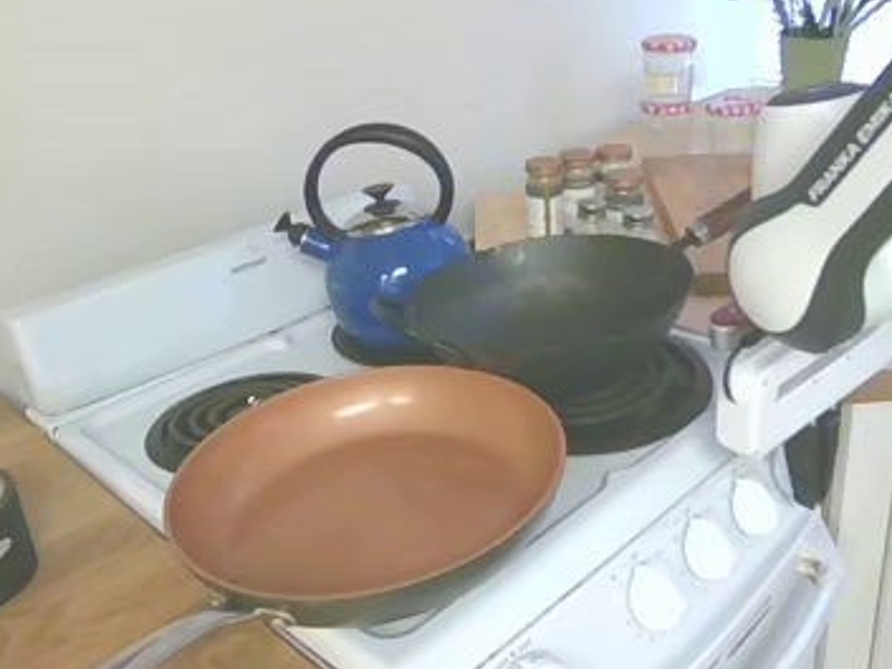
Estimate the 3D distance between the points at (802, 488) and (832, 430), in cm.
5.7
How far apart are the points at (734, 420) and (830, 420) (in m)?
0.119
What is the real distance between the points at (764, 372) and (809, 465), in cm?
13.6
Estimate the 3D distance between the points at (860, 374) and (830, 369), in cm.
4.6
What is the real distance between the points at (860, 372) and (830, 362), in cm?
4.4
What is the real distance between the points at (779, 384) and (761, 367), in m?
0.030
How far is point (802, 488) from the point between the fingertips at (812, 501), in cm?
2.1
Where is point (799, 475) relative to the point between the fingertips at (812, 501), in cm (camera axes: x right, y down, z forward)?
-1.6, -2.5, -1.8
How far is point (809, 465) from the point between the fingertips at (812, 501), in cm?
5.2
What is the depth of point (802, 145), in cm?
65.8
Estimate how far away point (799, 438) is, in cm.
77.7
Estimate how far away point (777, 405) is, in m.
0.718
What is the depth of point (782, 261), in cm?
57.1
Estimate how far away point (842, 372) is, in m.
0.764
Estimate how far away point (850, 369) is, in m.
0.770
